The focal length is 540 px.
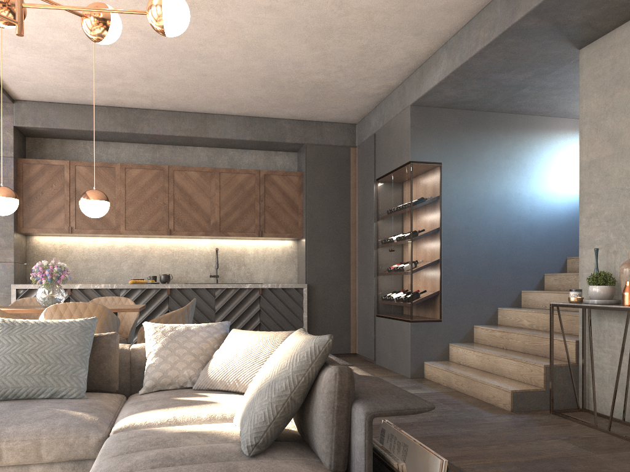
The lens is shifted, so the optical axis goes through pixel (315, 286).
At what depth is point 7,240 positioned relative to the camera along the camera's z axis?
6.16 meters

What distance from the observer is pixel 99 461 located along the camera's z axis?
1914 millimetres

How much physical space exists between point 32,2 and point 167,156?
9.94 feet

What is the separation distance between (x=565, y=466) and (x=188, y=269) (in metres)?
5.31

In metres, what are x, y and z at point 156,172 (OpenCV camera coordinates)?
(-1.95, -1.39, 6.67)

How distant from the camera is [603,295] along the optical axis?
3622 millimetres

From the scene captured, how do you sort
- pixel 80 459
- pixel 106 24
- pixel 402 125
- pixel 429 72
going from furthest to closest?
1. pixel 402 125
2. pixel 429 72
3. pixel 106 24
4. pixel 80 459

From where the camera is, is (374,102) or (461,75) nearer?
(461,75)

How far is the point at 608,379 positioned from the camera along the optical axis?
3901mm

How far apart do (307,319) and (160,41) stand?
3.63m

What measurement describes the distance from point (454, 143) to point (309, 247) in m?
2.27

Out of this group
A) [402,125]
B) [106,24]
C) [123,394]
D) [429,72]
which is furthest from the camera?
[402,125]

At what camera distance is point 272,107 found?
6.45 m

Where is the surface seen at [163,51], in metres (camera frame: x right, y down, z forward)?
(-1.37, -2.11, 4.89)

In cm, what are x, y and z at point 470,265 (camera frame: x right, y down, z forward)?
(161, -21, 563)

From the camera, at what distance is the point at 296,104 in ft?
20.9

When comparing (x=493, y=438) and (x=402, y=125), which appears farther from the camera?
(x=402, y=125)

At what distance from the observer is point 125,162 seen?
22.7 ft

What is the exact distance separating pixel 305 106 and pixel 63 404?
15.7ft

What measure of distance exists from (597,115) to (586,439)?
2.32 metres

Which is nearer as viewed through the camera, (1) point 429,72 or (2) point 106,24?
(2) point 106,24

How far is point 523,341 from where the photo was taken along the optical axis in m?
4.82

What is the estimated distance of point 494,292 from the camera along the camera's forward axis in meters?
5.70
